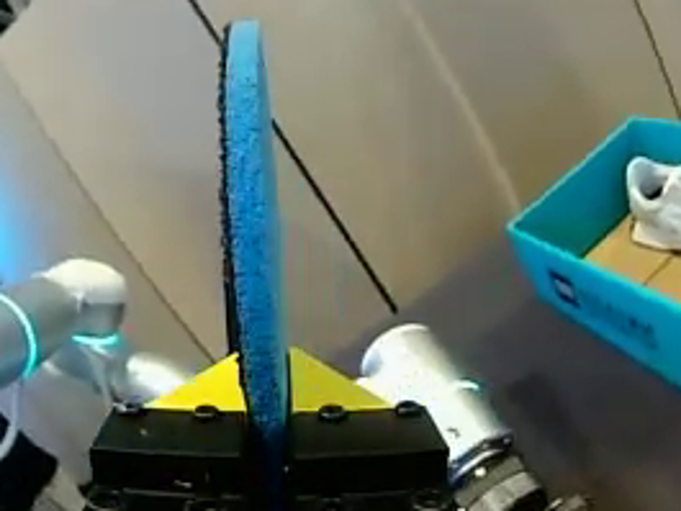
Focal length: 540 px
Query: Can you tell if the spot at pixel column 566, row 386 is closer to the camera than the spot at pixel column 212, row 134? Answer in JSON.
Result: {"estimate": true}
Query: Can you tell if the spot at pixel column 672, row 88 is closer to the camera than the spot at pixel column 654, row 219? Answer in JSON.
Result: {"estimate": false}
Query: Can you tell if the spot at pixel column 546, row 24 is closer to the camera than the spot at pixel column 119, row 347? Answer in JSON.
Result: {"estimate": false}
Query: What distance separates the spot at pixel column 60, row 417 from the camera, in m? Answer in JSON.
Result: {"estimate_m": 1.99}
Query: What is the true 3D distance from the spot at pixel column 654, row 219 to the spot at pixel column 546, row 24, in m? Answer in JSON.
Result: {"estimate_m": 1.35}
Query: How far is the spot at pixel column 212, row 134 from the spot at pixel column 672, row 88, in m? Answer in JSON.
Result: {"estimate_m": 1.80}
